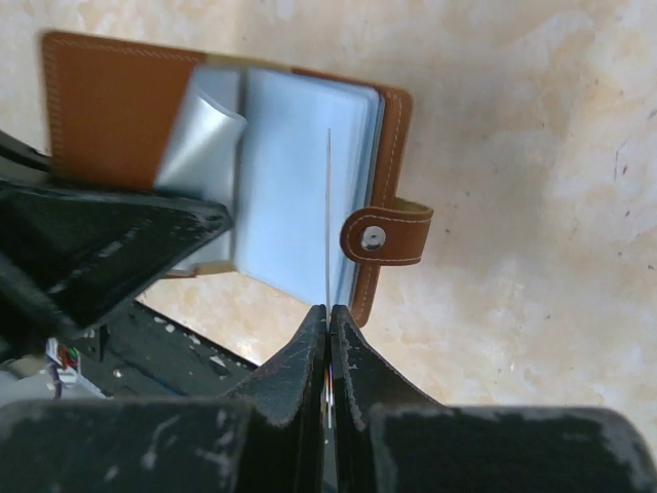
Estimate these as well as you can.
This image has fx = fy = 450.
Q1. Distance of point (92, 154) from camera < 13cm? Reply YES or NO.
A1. NO

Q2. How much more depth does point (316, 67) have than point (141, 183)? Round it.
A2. About 8cm

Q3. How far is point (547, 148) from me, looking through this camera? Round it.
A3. About 20cm

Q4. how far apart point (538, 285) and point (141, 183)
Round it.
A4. About 19cm

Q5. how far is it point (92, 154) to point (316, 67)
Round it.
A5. About 14cm

